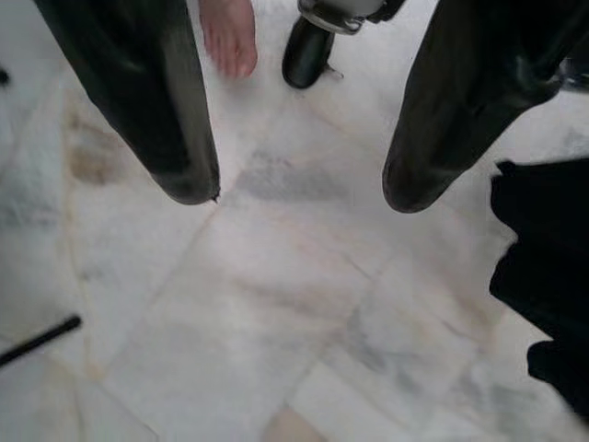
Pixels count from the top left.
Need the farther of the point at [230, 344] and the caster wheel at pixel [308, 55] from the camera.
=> The point at [230, 344]
